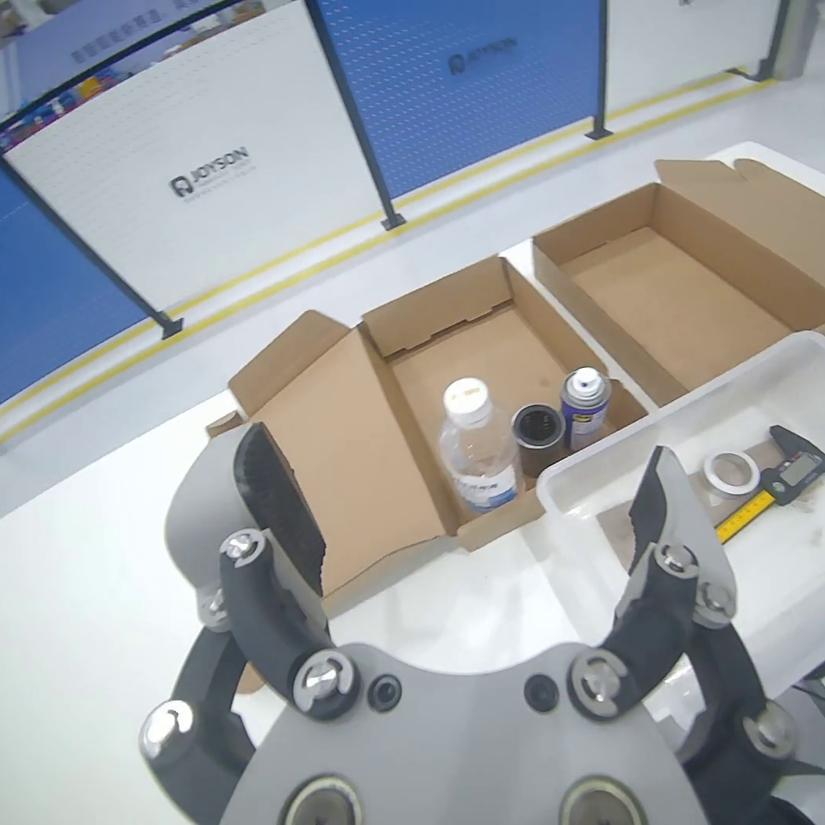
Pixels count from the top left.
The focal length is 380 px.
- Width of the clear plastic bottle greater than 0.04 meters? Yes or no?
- Yes.
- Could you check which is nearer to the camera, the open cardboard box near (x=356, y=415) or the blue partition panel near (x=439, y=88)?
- The open cardboard box.
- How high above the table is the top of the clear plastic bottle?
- Approximately 0.183 meters.
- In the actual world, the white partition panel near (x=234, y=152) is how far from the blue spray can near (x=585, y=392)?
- Approximately 2.290 meters.
